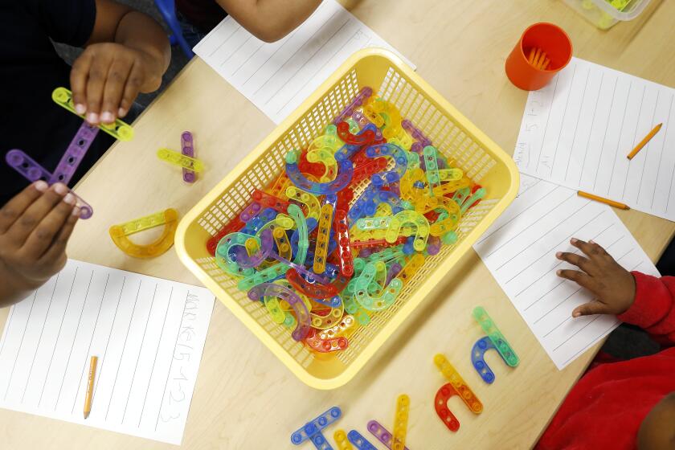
Prompt: The colorful plastic building piece @ (40, 174) — how wide is it in reality?
Response: 0.8 in

Prompt: Does the orange plastic cup stretch wider than 5 in? True or false?
Response: False

Prompt: the yellow pencil @ (90, 386) how wide
Response: 0.3 in

